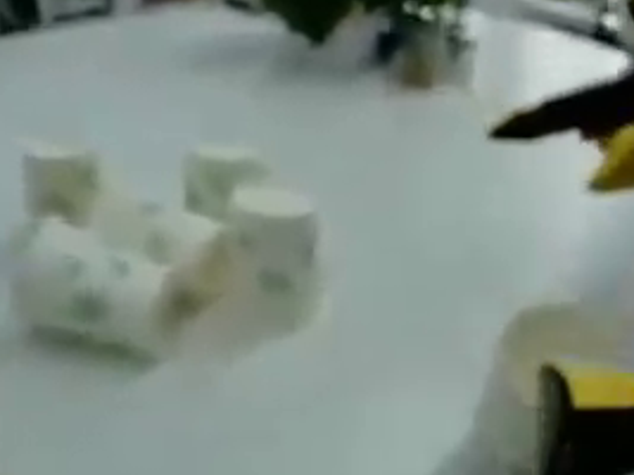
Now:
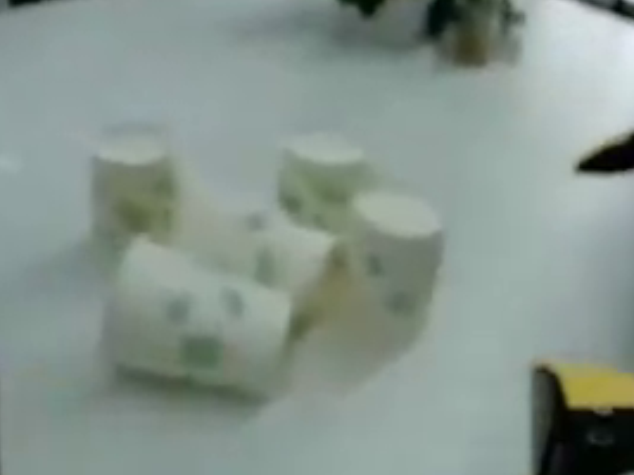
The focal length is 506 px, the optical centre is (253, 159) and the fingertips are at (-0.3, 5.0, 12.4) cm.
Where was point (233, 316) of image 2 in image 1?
[117, 280]
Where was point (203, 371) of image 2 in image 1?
[92, 327]
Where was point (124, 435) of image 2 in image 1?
[32, 383]
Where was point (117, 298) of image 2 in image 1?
[29, 265]
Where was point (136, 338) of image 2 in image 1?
[41, 297]
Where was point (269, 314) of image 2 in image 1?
[148, 281]
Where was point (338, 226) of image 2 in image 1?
[228, 218]
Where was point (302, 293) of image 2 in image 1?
[185, 270]
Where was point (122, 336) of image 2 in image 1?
[31, 296]
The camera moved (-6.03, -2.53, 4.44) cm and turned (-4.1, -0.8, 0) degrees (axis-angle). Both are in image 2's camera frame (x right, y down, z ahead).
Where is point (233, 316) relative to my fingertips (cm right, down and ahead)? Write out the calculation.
Match in image 1: (117, 280)
Lens distortion: small
Without the rotation = (117, 280) rotated by (4.1, 0.8, 0) degrees = (126, 242)
Shift in x = 126 - 233 = -107 px
Pixels from centre = 126 - 253 = -127 px
Depth = (focal length * move right - pixels from centre * move ahead) / shift = (506 * (-6.03) - (-127) * 4.44) / (-107) = (-3051.18 - (-563.88)) / (-107) = -2487.3 / (-107) = 23.2 cm
Right of the camera: about -1.0 cm
Down from the camera: about 7.5 cm
Offset = (right, down, depth) - fingertips = (-1.0, 7.5, 23.2) - (-0.3, 5.0, 12.4) = (-0.7, 2.5, 10.8) cm
Between the fingers? no
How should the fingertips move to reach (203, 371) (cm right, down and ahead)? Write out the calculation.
Match in image 1: (92, 327)
Lens distortion: too large to triangulate
Depth by eye: about 22.1 cm
Right of the camera: about -2.4 cm
Down from the camera: about 9.9 cm
Offset = (right, down, depth) - fingertips = (-2.4, 9.9, 22.1) - (-0.3, 5.0, 12.4) = (-2.1, 4.9, 9.7) cm
Between the fingers? no
